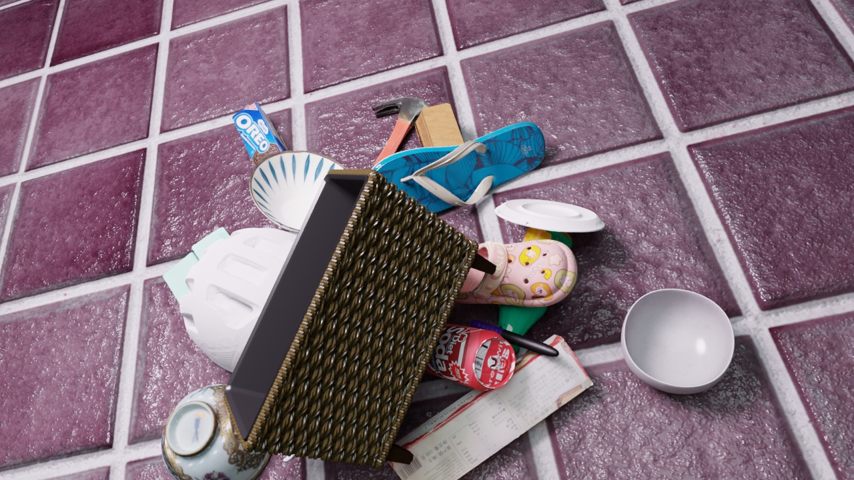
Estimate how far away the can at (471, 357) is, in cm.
80.5
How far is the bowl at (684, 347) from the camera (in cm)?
78.5
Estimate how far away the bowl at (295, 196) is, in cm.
98.5
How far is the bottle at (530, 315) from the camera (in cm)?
85.9
